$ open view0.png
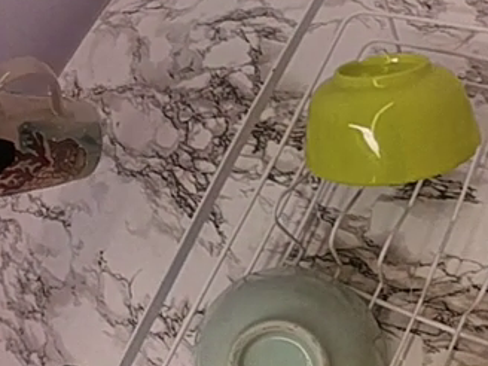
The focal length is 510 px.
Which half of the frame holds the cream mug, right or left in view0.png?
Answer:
left
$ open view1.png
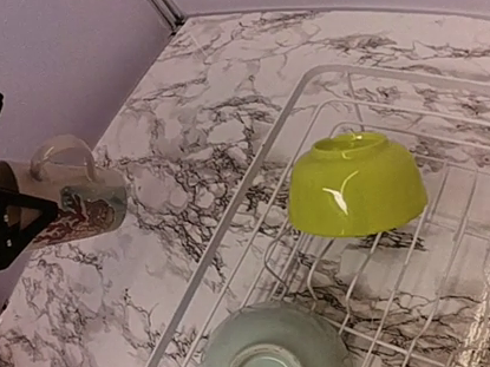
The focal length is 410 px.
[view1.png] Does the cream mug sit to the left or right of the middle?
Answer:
left
